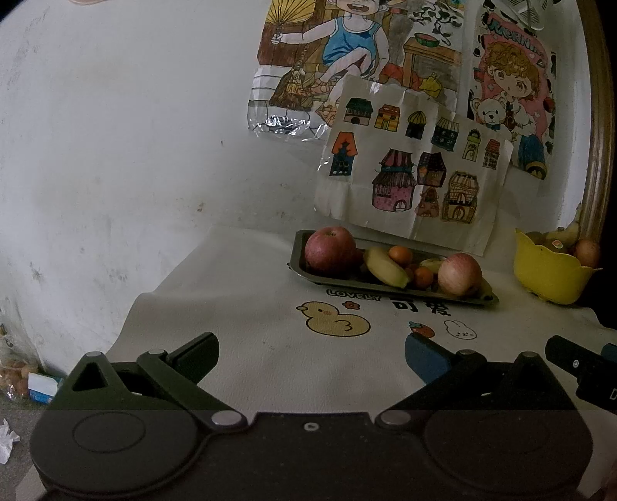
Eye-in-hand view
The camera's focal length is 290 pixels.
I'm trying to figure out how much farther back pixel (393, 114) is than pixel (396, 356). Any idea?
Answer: 20.7 cm
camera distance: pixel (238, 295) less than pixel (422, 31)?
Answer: yes
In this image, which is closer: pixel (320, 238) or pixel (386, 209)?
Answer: pixel (320, 238)
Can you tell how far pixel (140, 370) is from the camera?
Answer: 8.0 cm
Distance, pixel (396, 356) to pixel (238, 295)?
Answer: 16.7 cm
